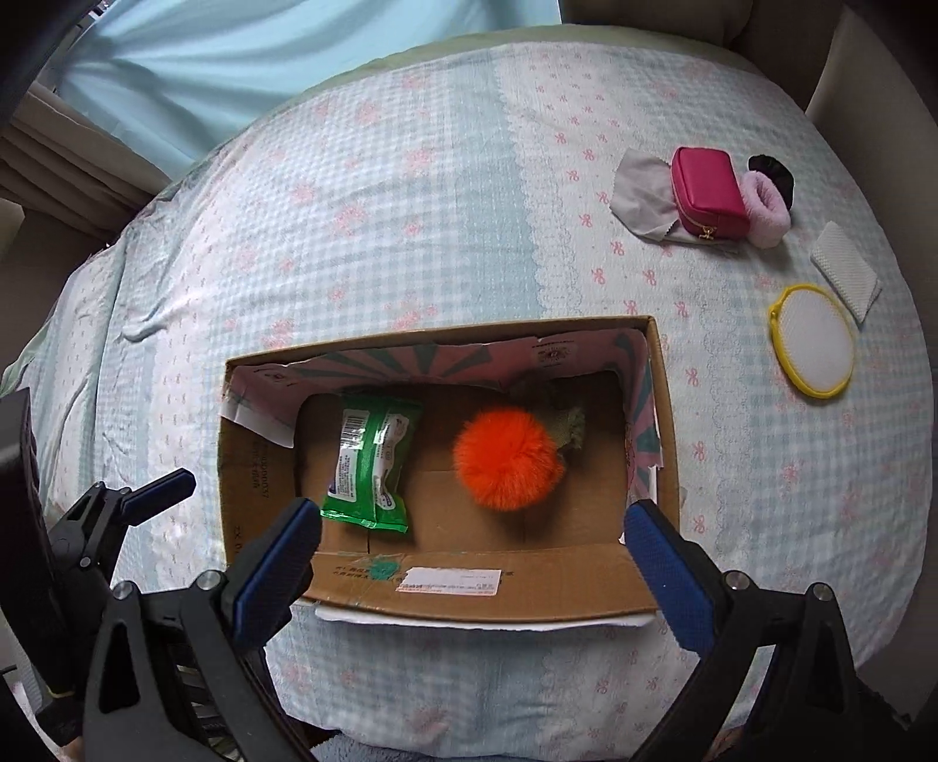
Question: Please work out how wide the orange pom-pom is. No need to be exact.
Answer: Approx. 66 millimetres

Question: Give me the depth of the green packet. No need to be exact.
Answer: Approx. 272 millimetres

